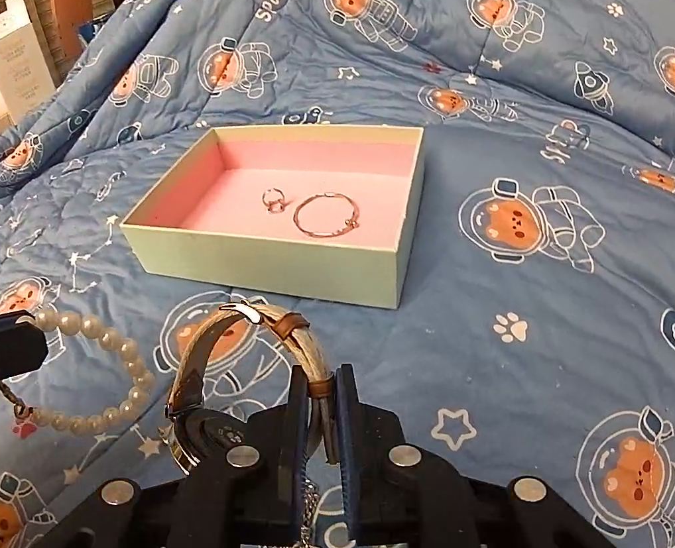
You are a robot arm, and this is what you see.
how far is it point (502, 87) to point (452, 75)
(Unit: inches)

2.6 inches.

how far is it point (193, 219) to point (579, 352)
(Unit: inches)

12.2 inches.

how far is it point (377, 504) to point (366, 4)
(Unit: inches)

21.3 inches.

Estimate the distance from the camera to point (377, 504). (Unit: inches)

2.8 inches.

Which one is less deep in the scene, point (392, 264) or point (366, 4)?

Point (392, 264).

